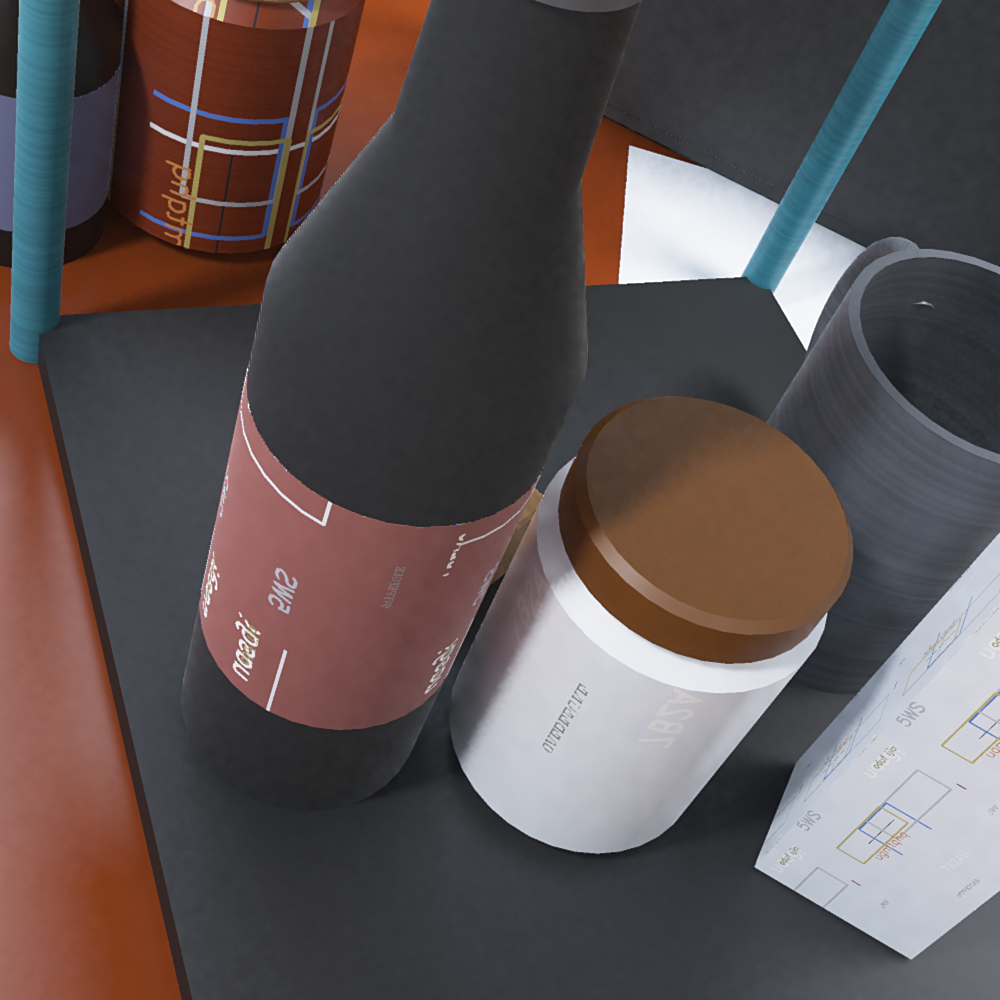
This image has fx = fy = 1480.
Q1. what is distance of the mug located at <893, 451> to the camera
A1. Approximately 35.2 cm.

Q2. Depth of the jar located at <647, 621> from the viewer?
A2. Depth: 29.4 cm.

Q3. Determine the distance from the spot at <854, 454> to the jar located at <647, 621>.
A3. That's roughly 9.4 cm.

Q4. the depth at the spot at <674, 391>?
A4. The camera is 47.8 cm from the spot at <674, 391>.

